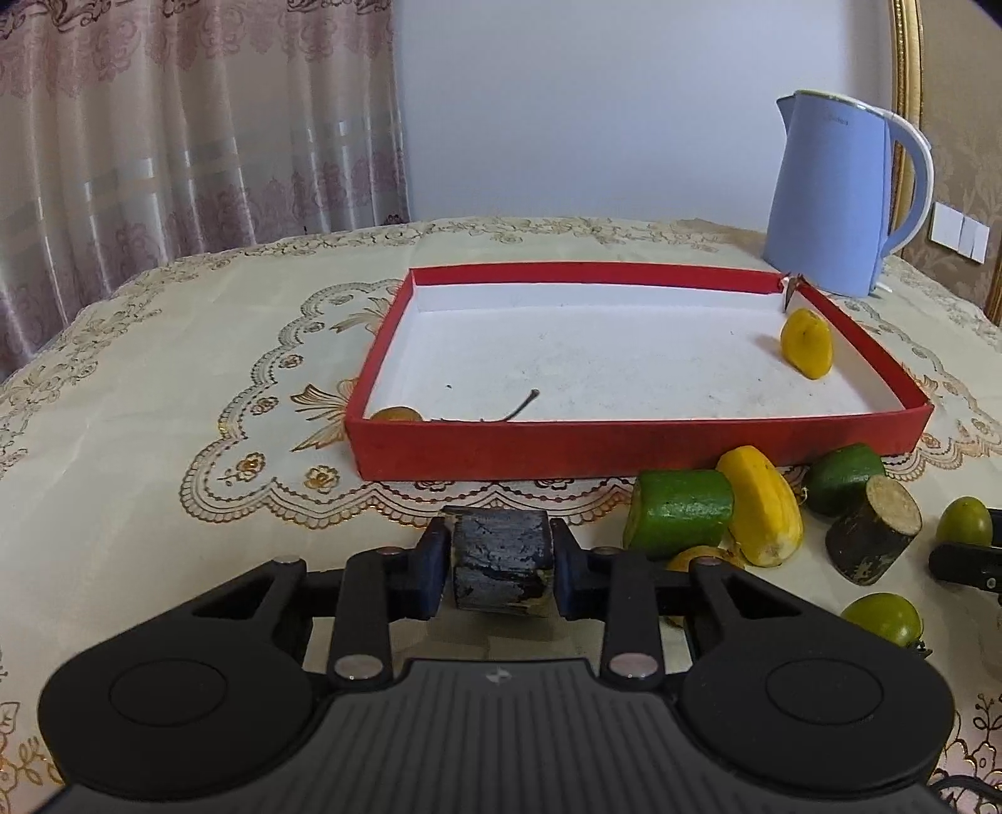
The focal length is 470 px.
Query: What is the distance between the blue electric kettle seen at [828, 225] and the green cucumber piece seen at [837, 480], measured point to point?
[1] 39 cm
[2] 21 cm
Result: [1]
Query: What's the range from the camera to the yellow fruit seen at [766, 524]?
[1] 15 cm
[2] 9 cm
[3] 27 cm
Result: [1]
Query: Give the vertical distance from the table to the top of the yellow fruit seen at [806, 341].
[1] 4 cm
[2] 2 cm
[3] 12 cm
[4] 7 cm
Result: [1]
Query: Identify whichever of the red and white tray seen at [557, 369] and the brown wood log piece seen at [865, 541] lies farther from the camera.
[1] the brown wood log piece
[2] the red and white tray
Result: [2]
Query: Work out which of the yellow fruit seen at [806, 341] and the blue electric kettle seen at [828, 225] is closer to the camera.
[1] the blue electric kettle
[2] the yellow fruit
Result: [2]
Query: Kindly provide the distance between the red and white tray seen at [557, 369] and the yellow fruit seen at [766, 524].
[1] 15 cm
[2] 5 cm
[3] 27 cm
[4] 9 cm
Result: [1]
